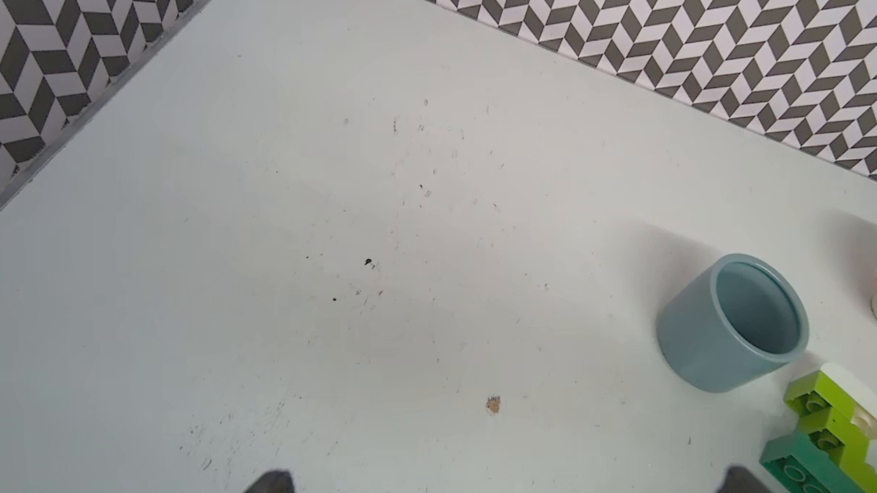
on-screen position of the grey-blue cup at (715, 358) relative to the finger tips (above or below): above
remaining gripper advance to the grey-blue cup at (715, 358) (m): 0.19
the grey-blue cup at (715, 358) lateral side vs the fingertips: right
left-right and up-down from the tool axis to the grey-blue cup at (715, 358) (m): right: 0.16 / down: 0.15
